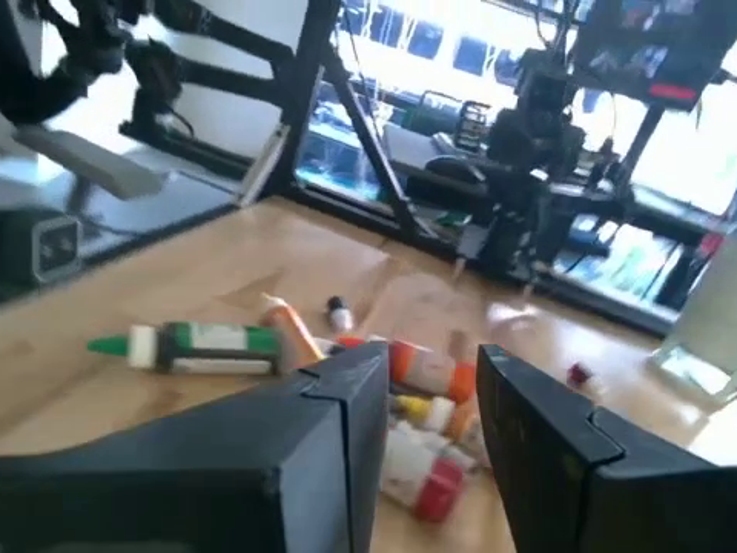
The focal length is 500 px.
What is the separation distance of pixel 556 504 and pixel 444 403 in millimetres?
309

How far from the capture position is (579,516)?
6.0 centimetres

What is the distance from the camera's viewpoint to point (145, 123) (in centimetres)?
81.1

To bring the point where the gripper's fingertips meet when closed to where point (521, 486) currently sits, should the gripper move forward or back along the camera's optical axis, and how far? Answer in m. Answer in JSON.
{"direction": "back", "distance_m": 0.030}

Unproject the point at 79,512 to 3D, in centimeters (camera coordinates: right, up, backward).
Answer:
(-2.1, -1.7, -3.7)

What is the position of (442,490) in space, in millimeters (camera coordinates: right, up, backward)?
(44, -126, -290)

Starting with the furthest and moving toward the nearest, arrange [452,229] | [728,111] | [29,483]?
[728,111] > [452,229] > [29,483]

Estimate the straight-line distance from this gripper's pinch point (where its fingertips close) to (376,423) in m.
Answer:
0.03

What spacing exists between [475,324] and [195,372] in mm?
337

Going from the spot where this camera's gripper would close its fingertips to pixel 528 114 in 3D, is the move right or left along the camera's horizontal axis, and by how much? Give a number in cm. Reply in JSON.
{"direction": "right", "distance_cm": 17.1}

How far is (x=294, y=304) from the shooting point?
0.49m

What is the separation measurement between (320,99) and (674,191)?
3445mm

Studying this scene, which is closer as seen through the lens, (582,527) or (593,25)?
(582,527)

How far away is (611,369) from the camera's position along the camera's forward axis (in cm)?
57.7

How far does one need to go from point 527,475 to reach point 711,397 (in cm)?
64.1

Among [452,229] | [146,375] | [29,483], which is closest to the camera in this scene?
[29,483]

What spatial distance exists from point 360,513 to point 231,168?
0.80 m

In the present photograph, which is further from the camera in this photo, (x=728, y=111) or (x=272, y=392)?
(x=728, y=111)

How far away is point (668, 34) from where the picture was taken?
3.537 feet

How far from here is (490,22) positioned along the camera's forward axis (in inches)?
120.43

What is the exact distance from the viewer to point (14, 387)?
0.30 meters

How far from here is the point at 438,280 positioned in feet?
2.19

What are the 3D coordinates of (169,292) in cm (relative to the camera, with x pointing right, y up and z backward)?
(-17.4, -1.4, -44.4)

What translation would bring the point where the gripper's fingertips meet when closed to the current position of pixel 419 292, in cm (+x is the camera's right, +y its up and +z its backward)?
(4.8, -0.1, -50.3)

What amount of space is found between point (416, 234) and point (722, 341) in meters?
0.42

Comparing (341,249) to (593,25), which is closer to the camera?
(341,249)

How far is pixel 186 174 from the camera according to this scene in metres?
0.73
